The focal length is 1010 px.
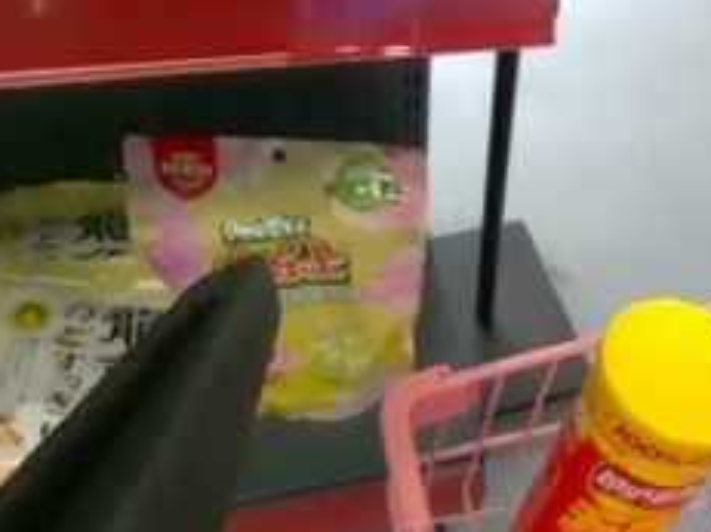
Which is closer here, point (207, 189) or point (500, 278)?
point (207, 189)

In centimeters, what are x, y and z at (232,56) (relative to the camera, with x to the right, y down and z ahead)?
(-3.9, -6.9, 36.0)

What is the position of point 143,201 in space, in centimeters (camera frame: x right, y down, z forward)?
(-11.6, -3.5, 61.9)

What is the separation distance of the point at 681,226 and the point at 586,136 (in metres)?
0.228

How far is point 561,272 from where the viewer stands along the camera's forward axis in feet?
4.836

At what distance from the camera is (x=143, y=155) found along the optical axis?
2.002ft

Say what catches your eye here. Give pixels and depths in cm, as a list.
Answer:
- red chip can [629, 496]: 39.1 cm

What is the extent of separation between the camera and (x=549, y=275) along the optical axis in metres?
1.465

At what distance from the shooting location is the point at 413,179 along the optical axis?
591 millimetres

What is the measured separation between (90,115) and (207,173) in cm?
22.0

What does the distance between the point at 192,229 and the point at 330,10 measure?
0.284 m

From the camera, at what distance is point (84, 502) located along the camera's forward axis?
0.090 m

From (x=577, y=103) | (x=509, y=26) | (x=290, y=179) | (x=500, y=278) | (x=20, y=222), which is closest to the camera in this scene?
(x=509, y=26)

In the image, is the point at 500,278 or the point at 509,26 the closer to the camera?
the point at 509,26

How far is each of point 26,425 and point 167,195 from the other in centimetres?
18.7

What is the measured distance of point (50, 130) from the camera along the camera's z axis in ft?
2.626

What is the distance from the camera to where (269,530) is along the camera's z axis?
0.675 m

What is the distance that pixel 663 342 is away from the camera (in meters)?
0.374
